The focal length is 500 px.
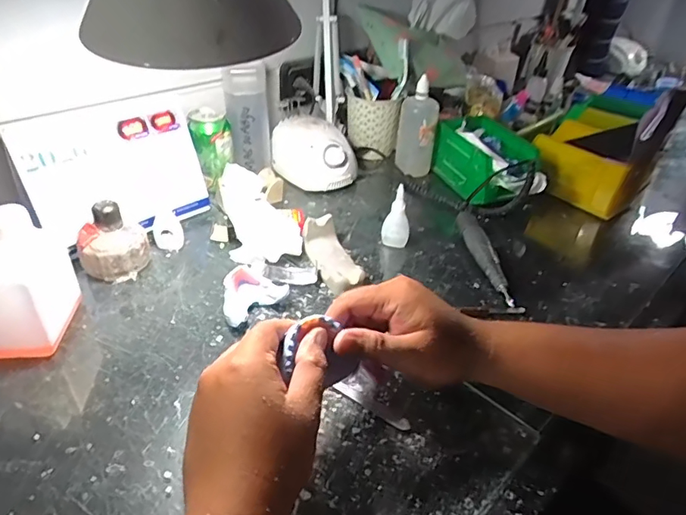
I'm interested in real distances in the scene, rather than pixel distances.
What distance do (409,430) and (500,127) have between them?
558 mm

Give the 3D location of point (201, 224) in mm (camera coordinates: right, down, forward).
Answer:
(-198, -46, 693)

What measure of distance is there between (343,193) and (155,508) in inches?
20.17

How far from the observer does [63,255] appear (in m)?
0.520

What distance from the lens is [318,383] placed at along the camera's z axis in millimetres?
350

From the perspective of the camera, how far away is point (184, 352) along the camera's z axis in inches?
19.75

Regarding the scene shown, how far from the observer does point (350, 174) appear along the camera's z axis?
0.785 m

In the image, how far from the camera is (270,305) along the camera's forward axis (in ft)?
1.824

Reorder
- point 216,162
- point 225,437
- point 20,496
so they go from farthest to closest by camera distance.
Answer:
point 216,162
point 20,496
point 225,437

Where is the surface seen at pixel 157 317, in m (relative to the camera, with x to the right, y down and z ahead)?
(-0.201, 0.065, 0.541)

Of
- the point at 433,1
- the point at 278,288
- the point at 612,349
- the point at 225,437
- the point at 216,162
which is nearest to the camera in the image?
the point at 225,437

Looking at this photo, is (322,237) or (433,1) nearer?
(322,237)

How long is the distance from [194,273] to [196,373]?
16.3 cm

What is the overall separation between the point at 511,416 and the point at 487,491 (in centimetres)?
8.1

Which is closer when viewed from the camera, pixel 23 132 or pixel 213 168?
pixel 23 132

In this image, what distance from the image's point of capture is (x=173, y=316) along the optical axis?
1.779 feet

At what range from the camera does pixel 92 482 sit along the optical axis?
15.25 inches

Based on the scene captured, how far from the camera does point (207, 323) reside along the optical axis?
21.07 inches

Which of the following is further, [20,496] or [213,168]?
[213,168]

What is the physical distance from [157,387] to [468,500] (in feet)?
0.951

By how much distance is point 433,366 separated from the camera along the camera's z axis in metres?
0.401

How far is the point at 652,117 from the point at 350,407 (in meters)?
0.535

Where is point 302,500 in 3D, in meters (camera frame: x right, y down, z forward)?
(-0.031, 0.188, 0.383)
